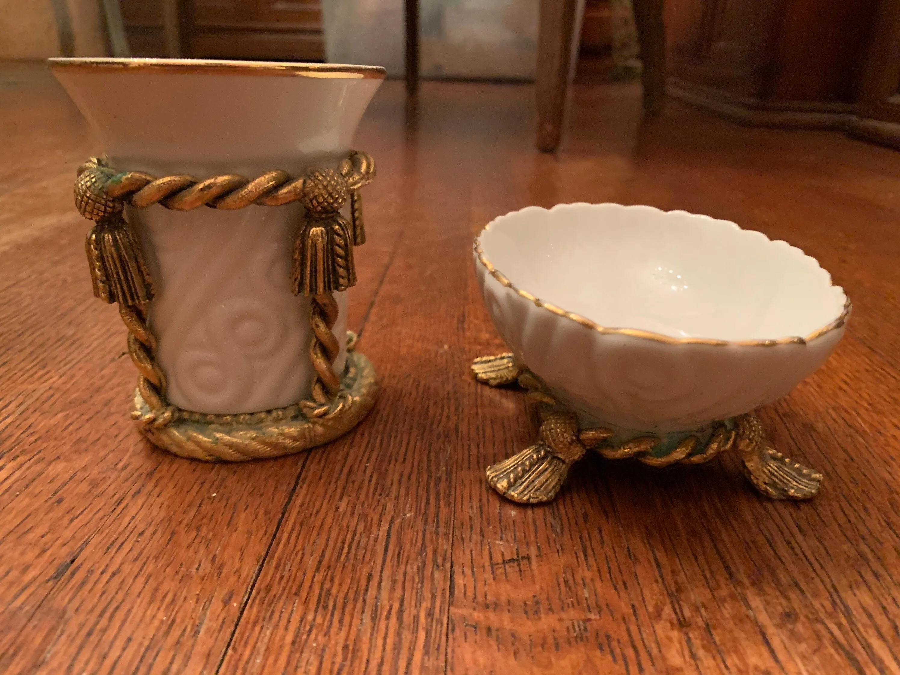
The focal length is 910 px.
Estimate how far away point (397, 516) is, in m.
0.24
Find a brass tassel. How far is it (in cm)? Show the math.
Location: (118, 263)
Endpoints: (103, 218), (132, 306)
Size in the image = sqrt((132 - 103)^2 + (306 - 218)^2) = 93 px
Actual size ≈ 2.5 cm
Distance from the camera = focal length * actual size / size in the image = 910 * 2.5 / 93 = 24.5 cm
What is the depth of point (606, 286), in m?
0.32
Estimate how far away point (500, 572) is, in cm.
22.6
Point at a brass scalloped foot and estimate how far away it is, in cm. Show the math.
Location: (772, 465)
Endpoints: (735, 420), (807, 499)
Size in the image = sqrt((807 - 735)^2 + (499 - 420)^2) = 107 px
Actual size ≈ 3.0 cm
Distance from the camera = focal length * actual size / size in the image = 910 * 3.0 / 107 = 25.5 cm
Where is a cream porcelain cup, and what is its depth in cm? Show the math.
Location: (212, 248)
Endpoints: (207, 61), (248, 412)
Size in the image = sqrt((248 - 207)^2 + (412 - 61)^2) = 353 px
Actual size ≈ 9.5 cm
Distance from the camera = focal length * actual size / size in the image = 910 * 9.5 / 353 = 24.5 cm
